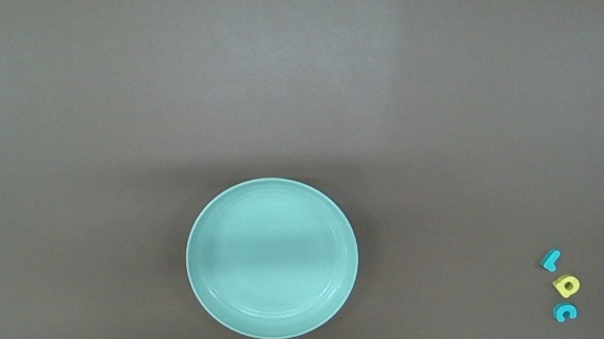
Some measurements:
Question: Looking at the picture, what's the actual width of the green plate?
Answer: 0.197 meters wide.

Question: how far away is the green plate from the camera in this shot
Answer: It's 0.493 meters away.

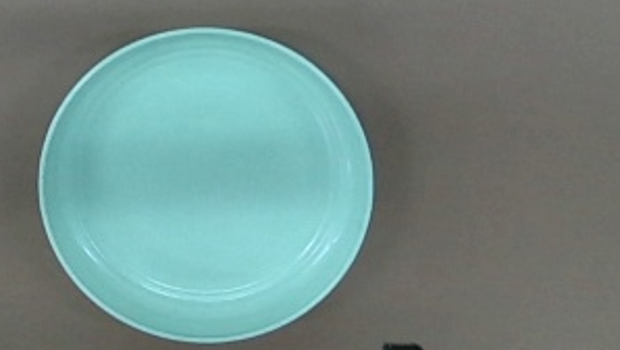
Question: how far away is the green plate from the camera in this shot
Answer: It's 0.496 meters away.

